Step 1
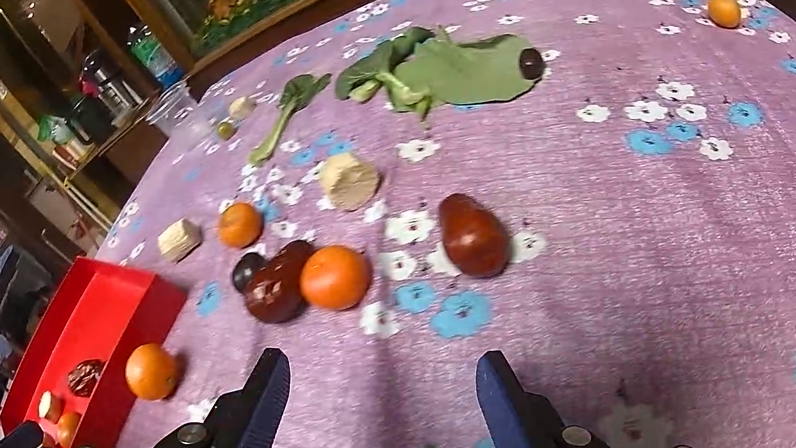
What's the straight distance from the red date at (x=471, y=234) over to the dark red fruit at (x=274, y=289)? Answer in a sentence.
The segment joining the red date at (x=471, y=234) and the dark red fruit at (x=274, y=289) has a length of 0.104 m.
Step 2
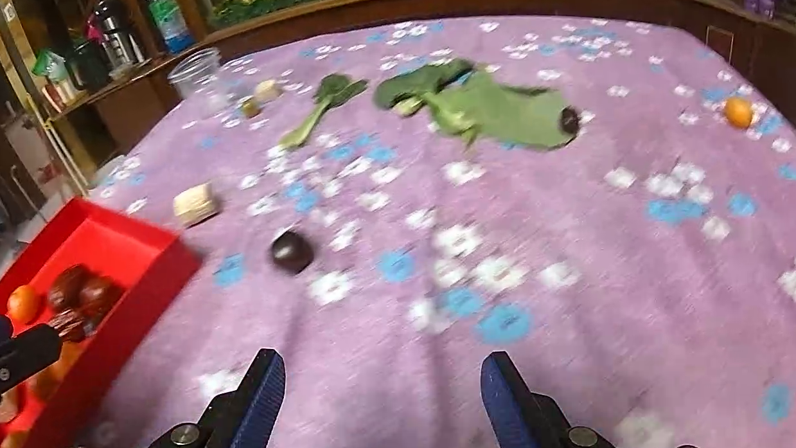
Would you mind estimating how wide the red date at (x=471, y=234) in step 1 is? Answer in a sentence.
Width-wise, the red date at (x=471, y=234) in step 1 comes in at 0.028 m.
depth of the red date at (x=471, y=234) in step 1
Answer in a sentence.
The distance from the camera to the red date at (x=471, y=234) in step 1 is 0.162 m.
